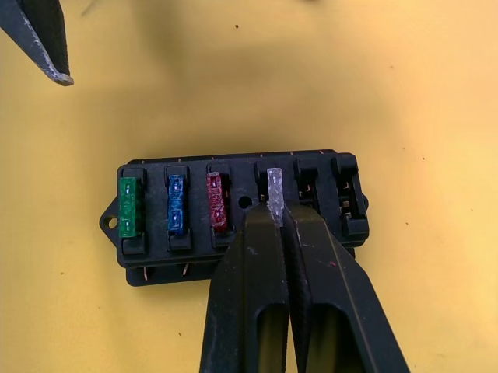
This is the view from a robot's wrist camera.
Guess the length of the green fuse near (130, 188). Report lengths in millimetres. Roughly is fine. 21
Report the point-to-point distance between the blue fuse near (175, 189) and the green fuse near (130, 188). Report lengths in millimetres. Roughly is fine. 15
